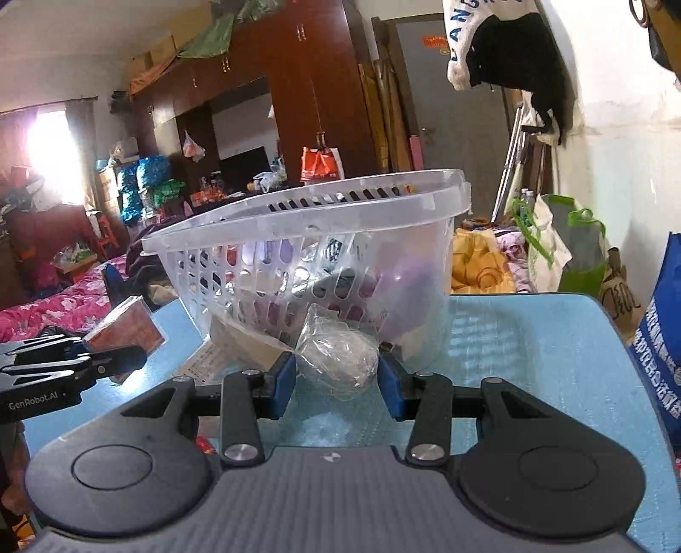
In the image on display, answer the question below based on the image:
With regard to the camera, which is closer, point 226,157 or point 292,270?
point 292,270

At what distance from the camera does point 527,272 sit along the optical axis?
0.819m

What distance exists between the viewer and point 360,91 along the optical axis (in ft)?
6.728

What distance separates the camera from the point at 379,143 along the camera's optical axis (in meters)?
2.291

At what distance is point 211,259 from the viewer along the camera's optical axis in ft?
0.669

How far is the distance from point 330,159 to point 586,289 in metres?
2.087

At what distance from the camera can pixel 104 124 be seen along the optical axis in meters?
2.667

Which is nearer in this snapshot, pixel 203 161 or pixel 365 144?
pixel 365 144

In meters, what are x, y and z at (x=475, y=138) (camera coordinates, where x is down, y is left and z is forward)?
(-1.175, -1.117, 2.197)

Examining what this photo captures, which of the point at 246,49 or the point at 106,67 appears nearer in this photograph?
the point at 246,49

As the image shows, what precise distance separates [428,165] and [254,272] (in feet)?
8.402

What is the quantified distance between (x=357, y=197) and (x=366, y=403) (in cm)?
22.5

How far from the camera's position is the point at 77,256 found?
7.188ft

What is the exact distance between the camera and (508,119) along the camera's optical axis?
6.703 ft

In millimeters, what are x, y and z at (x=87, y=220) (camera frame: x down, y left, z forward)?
(-655, 2553, 2448)

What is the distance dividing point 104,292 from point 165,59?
2726 mm

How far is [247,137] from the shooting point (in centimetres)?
295.1

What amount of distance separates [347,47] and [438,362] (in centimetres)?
249.9

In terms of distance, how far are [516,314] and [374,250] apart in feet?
0.583

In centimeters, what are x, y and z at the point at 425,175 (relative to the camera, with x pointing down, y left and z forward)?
(-11.1, -9.0, 30.2)

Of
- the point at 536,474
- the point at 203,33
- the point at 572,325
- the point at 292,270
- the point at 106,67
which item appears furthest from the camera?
the point at 106,67

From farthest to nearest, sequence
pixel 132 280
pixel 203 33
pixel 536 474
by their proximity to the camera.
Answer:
pixel 203 33, pixel 132 280, pixel 536 474

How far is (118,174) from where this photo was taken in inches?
105.56
